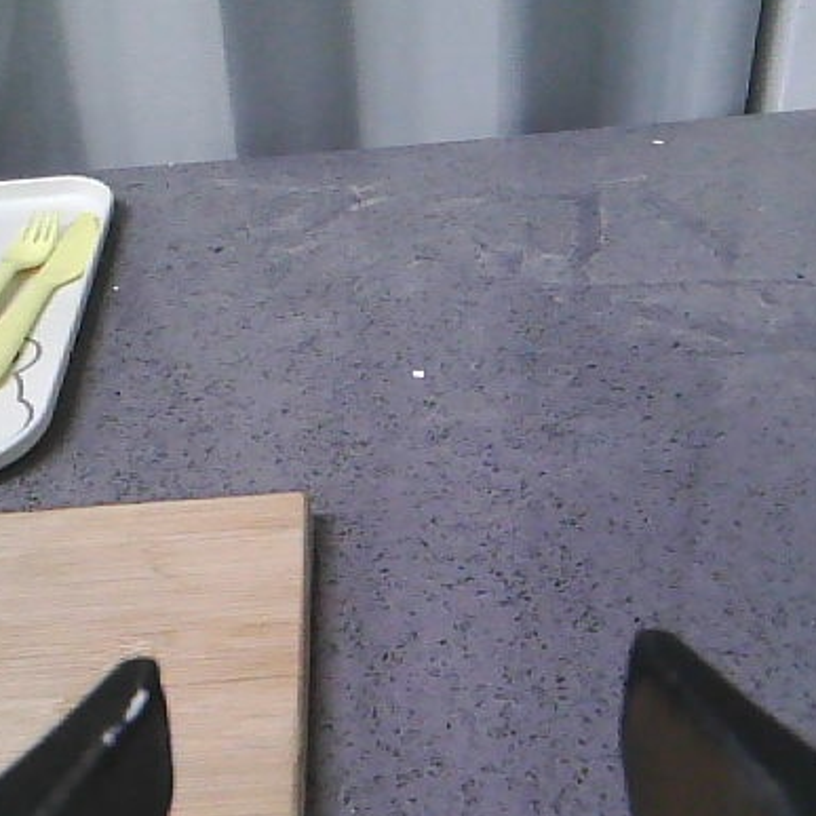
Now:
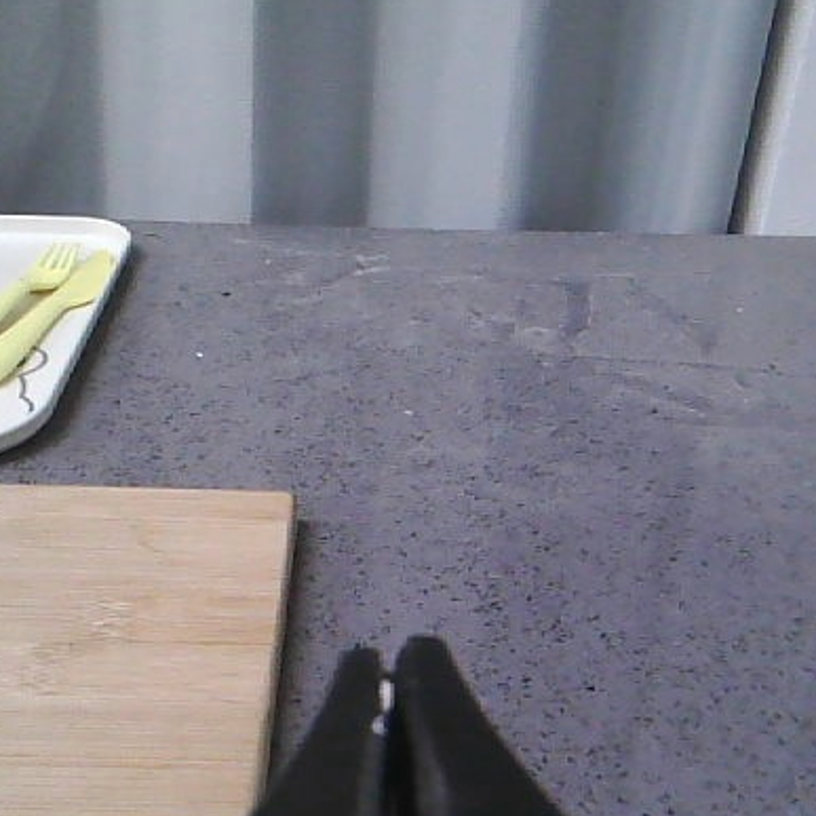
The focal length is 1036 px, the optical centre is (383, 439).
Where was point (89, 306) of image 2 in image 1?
[78, 282]
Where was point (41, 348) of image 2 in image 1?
[34, 339]
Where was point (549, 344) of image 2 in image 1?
[560, 274]
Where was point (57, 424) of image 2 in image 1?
[60, 427]
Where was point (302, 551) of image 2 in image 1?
[321, 551]
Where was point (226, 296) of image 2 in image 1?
[218, 252]
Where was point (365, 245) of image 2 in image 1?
[359, 173]
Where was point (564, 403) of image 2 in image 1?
[580, 345]
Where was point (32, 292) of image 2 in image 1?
[18, 272]
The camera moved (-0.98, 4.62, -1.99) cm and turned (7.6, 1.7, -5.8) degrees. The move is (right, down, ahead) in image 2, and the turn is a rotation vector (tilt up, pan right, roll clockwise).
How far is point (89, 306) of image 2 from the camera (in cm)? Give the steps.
In image 1: (78, 282)
Lens distortion: small
With the camera's turn undone = (78, 282) rotated by (-7.6, -1.7, 5.8) degrees = (59, 388)
Disparity in y = 388 − 306 = 82 px
Pixels from centre = 388 − 439 = -51 px
Depth = (focal length × move down − pixels from centre × move ahead) / disparity = (1036 × 4.62 − (-51) × (-1.99)) / 82 = (4786.32 − 101.49) / 82 = 4684.83 / 82 = 57.1 cm
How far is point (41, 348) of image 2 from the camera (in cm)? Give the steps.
In image 1: (34, 339)
Lens distortion: small
With the camera's turn undone = (34, 339) rotated by (-7.6, -1.7, 5.8) degrees = (7, 440)
Disparity in y = 440 − 348 = 92 px
Pixels from centre = 440 − 439 = 1 px
Depth = (focal length × move down − pixels from centre × move ahead) / disparity = (1036 × 4.62 − 1 × (-1.99)) / 92 = (4786.32 − (-1.99)) / 92 = 4788.31 / 92 = 52.0 cm
